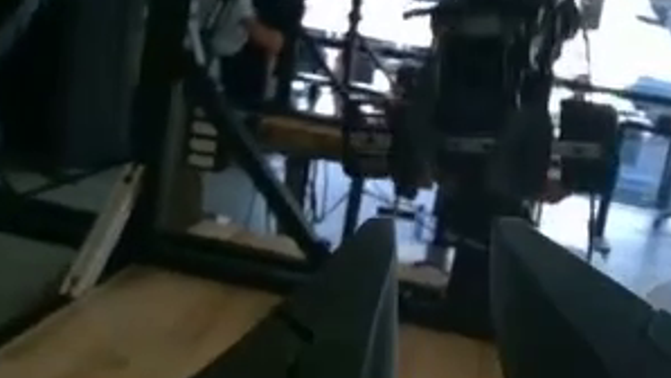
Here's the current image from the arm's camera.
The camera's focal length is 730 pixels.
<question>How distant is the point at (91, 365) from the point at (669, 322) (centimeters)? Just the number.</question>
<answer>57.4</answer>
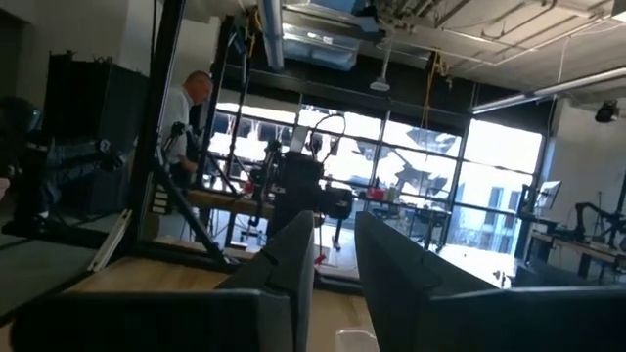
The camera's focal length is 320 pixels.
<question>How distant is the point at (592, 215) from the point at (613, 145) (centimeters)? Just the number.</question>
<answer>121.8</answer>
